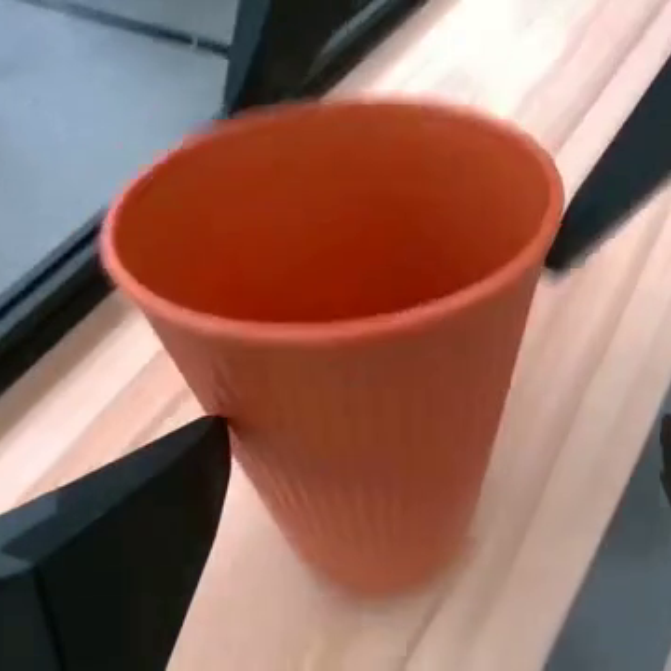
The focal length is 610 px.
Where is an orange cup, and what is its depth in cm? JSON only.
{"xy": [327, 241], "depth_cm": 15.4}
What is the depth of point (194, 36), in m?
2.090
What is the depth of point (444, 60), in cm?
32.8
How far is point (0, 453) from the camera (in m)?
0.212
